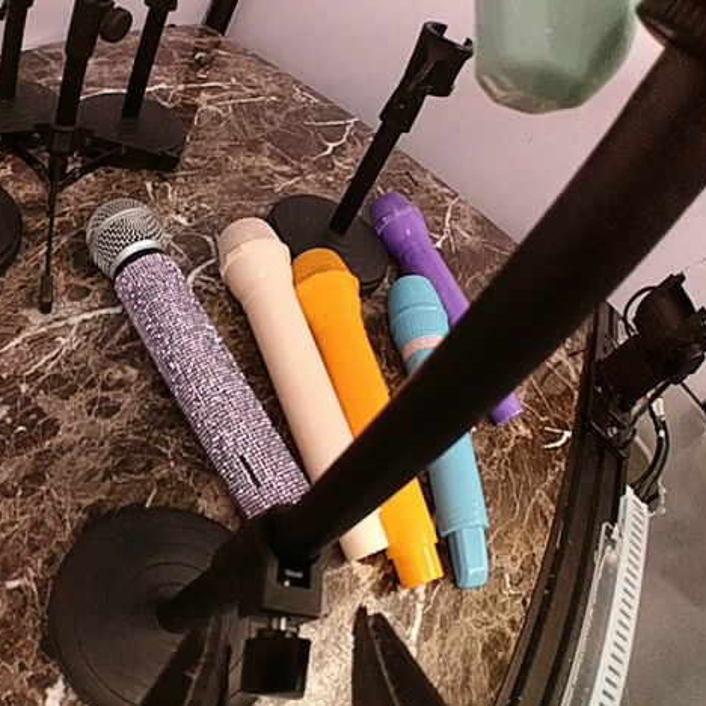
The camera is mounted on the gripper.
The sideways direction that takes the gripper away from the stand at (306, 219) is left.
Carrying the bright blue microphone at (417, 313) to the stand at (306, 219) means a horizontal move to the left in the frame.
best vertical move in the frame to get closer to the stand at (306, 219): up
